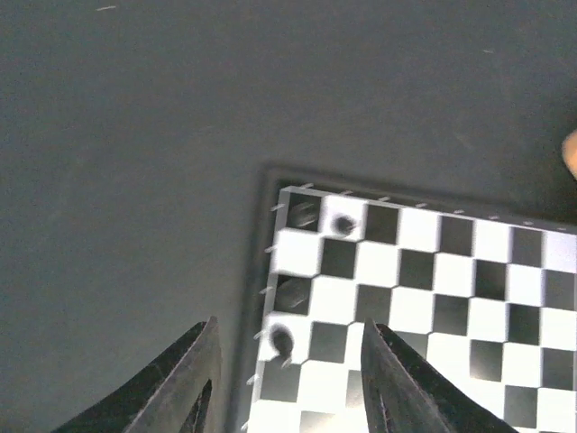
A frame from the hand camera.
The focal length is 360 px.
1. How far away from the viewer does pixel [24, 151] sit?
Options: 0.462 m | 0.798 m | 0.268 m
0.268 m
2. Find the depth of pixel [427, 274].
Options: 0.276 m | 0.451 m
0.276 m
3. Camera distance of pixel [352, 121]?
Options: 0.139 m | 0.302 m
0.302 m
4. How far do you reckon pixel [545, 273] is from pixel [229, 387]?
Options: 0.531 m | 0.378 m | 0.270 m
0.270 m
